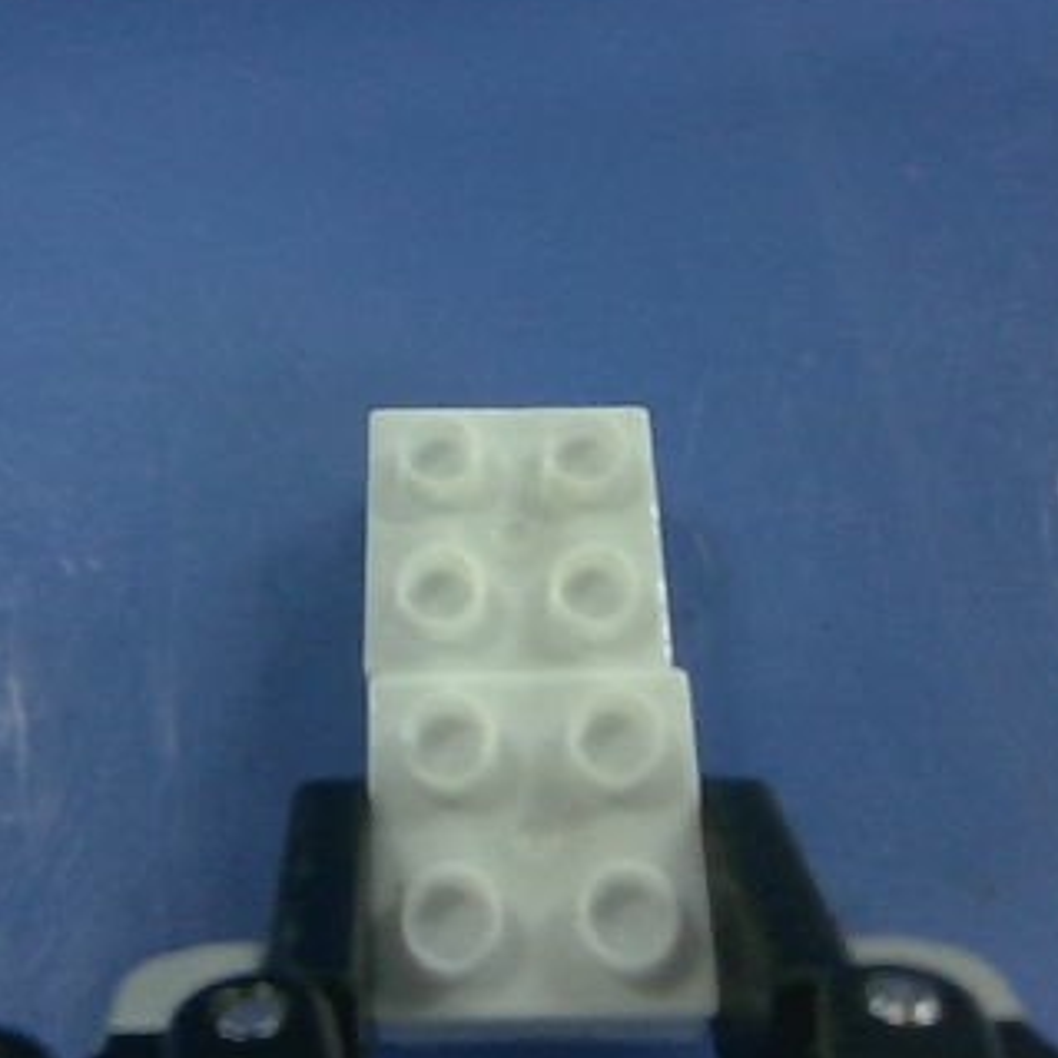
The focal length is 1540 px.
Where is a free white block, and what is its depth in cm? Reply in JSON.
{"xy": [512, 538], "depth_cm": 16.8}
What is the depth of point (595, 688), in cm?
15.3
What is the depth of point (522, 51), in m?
0.236
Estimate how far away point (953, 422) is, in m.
0.199
